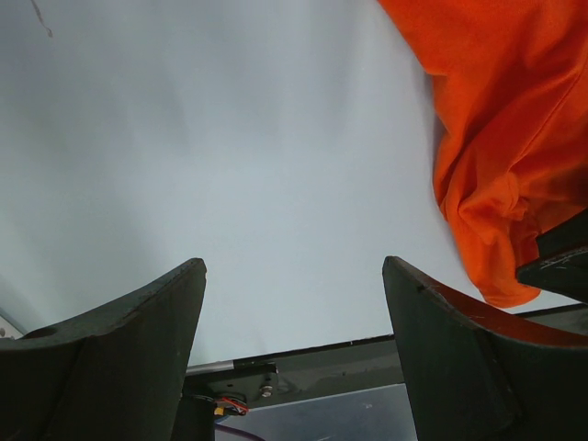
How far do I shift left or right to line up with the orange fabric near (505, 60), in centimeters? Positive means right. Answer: 10.5
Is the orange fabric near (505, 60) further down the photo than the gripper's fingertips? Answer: no
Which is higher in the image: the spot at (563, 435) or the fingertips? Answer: the fingertips
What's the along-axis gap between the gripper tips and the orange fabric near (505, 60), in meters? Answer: 0.089
